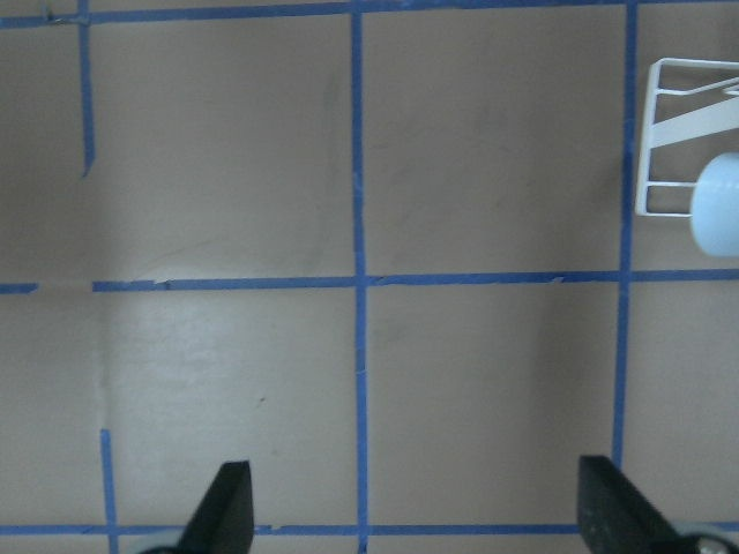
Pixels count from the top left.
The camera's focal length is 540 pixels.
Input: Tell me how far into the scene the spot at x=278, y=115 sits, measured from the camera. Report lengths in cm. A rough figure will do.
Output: 48
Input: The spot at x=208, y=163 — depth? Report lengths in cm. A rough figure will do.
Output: 48
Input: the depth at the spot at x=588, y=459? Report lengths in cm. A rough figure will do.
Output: 14
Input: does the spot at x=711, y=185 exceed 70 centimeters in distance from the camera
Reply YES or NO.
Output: NO
